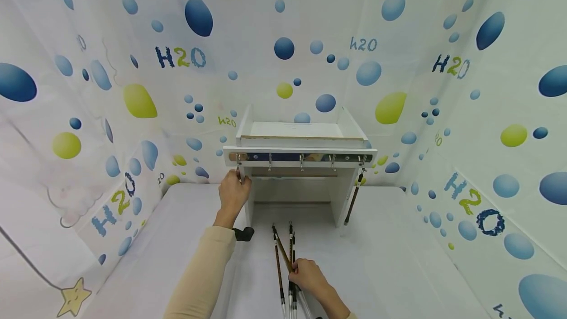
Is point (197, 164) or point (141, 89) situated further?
point (197, 164)

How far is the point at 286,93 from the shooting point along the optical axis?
2.299 feet

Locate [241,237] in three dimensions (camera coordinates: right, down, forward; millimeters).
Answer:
(-97, 201, 510)

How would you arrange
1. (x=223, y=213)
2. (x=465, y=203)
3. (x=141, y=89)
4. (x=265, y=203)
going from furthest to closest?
(x=265, y=203) > (x=141, y=89) > (x=465, y=203) > (x=223, y=213)

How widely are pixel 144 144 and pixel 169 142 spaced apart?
0.267 feet

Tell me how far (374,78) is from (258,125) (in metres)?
0.405

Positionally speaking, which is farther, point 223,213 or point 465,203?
point 465,203

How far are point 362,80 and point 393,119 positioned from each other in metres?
0.215

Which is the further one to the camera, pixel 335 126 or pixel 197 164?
pixel 197 164

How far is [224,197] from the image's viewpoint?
52.9 centimetres

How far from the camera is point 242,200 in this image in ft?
1.717

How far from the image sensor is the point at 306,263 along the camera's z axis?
1.811ft

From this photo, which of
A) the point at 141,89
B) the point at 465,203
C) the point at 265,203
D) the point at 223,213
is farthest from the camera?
the point at 265,203

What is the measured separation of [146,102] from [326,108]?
23.04 inches

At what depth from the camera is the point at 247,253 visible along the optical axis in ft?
2.195

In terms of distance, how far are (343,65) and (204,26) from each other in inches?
15.65

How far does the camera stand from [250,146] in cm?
52.9

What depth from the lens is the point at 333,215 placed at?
0.793m

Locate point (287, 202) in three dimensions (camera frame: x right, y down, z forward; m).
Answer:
(0.017, 0.185, 0.837)

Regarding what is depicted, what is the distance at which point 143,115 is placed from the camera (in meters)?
0.736

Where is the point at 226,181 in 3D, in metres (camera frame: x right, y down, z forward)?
(-0.141, 0.060, 0.544)

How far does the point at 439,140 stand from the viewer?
706 millimetres

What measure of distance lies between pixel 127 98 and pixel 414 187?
1.074m
